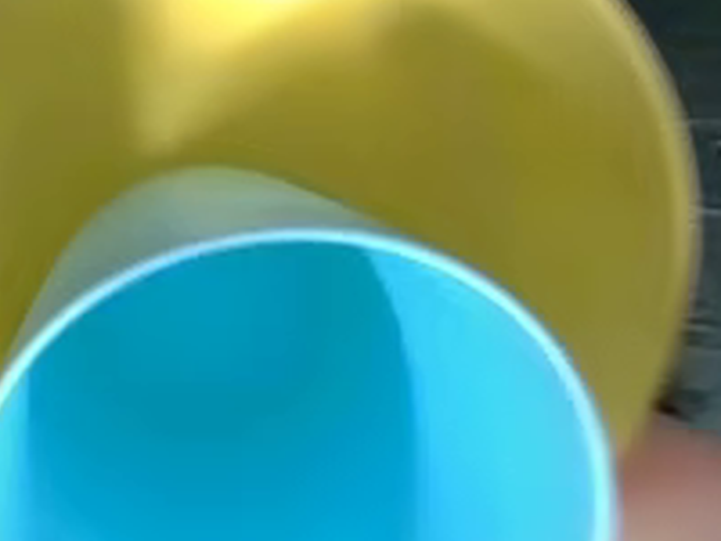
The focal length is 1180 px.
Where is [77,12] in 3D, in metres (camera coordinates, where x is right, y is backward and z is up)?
(-0.043, -0.178, 0.040)

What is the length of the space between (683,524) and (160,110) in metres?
0.10

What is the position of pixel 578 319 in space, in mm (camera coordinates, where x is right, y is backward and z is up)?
(33, -198, -8)

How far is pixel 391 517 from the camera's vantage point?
189mm

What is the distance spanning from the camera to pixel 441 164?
0.21 meters

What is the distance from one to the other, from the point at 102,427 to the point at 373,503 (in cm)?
5.3

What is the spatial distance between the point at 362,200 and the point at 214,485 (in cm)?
5.8

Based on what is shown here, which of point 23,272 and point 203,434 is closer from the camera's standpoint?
point 23,272

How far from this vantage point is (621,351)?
194 mm

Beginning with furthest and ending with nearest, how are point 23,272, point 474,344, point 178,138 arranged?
point 178,138, point 23,272, point 474,344

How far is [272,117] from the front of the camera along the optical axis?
0.698ft

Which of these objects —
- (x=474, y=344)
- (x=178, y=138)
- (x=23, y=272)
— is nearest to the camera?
(x=474, y=344)

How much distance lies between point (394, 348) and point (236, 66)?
5.6 cm

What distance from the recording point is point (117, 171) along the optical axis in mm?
205

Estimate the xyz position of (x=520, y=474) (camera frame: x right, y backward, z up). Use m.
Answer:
(0.020, -0.165, -0.027)

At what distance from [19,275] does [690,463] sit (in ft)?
0.37

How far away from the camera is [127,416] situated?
0.22 metres

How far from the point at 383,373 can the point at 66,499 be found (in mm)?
59

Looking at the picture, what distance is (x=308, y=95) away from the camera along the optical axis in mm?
213

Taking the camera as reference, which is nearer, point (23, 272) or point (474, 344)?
point (474, 344)

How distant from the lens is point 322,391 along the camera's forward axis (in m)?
0.22

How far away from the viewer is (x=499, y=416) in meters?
0.17
